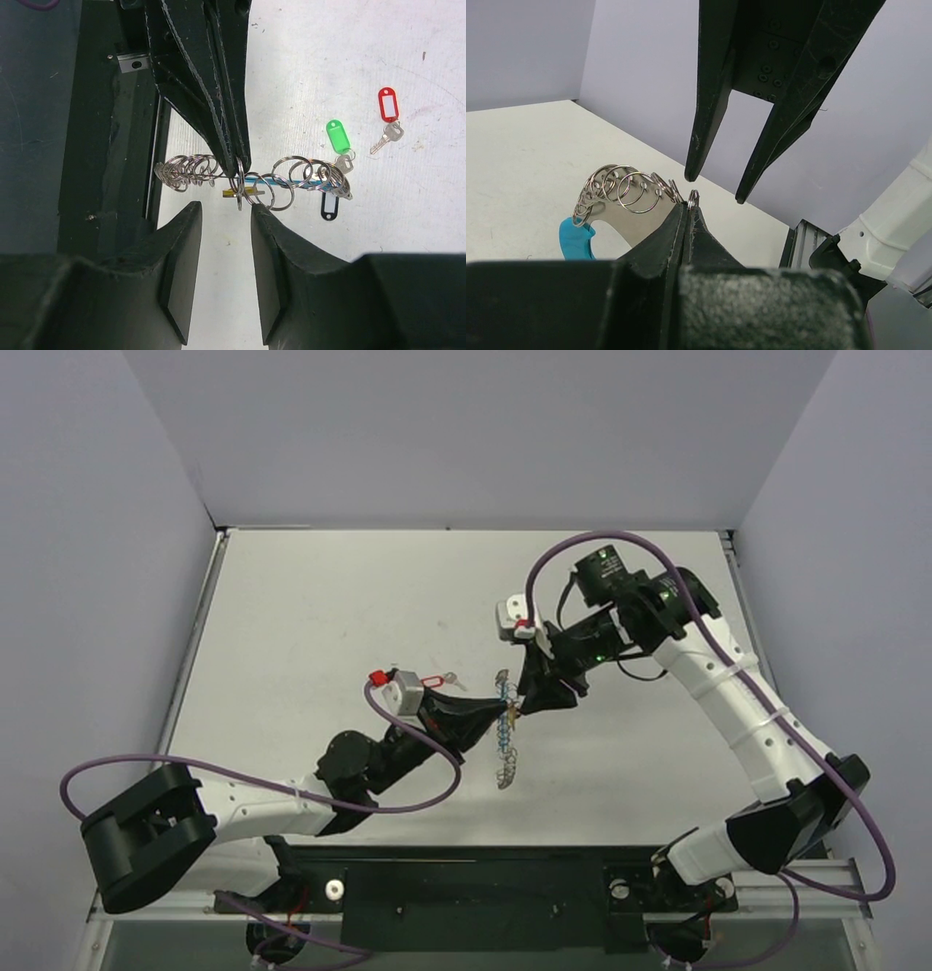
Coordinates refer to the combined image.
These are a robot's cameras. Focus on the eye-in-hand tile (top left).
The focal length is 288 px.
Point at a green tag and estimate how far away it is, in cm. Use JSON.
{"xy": [337, 136], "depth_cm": 39.5}
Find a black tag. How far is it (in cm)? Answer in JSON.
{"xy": [328, 205], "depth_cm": 39.3}
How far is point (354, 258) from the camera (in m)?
0.391
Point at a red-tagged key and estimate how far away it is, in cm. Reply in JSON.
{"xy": [388, 106], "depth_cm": 39.2}
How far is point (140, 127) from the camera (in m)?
0.426
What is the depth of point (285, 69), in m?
0.408
